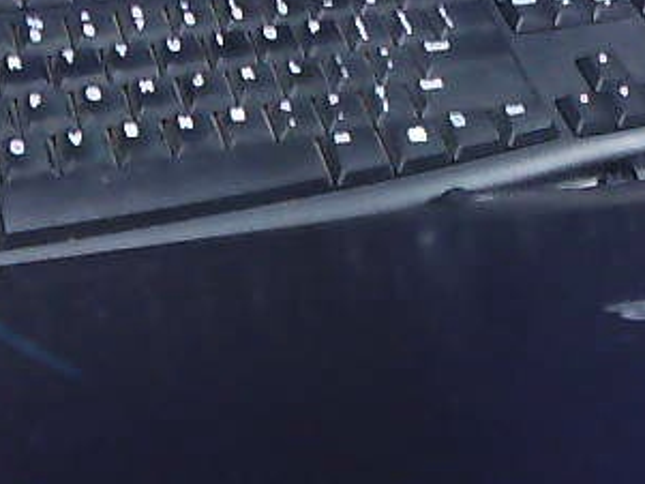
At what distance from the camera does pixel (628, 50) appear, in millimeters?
407
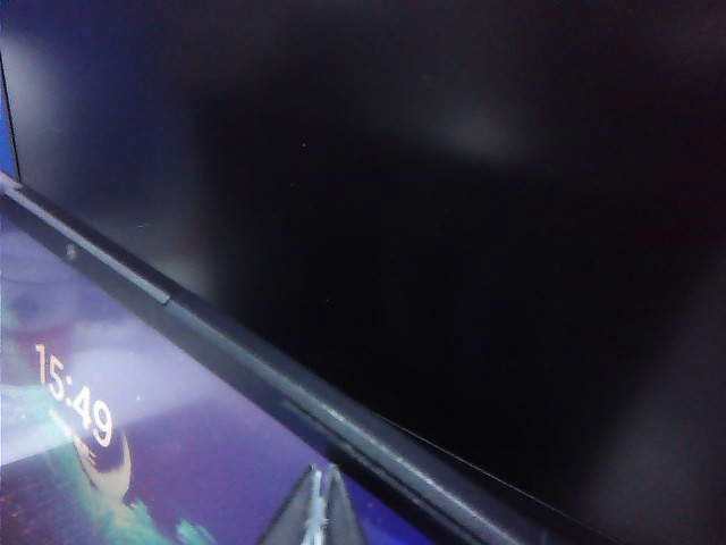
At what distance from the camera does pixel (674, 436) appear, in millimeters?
190
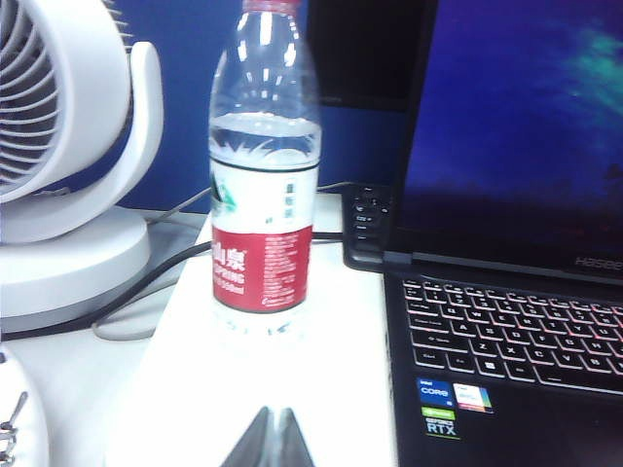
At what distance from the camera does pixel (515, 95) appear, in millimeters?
331
